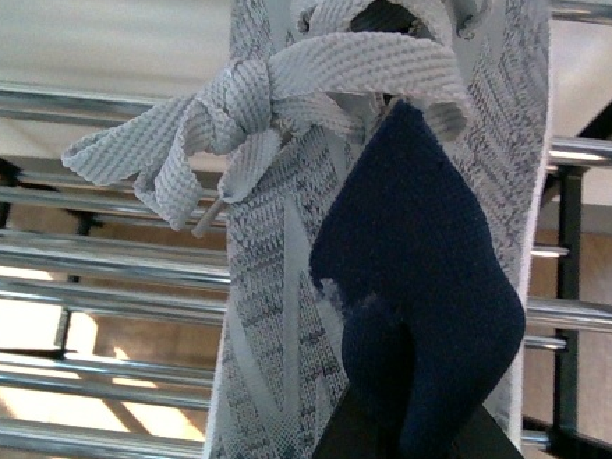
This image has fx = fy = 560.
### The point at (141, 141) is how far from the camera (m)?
Approx. 0.106 m

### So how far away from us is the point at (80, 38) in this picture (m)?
Approx. 0.357 m

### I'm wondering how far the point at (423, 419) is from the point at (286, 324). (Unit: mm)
Approx. 46 mm

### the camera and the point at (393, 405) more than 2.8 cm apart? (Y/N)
Y

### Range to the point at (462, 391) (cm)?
Approx. 6.6 cm

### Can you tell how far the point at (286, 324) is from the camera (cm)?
Approx. 10.8 cm

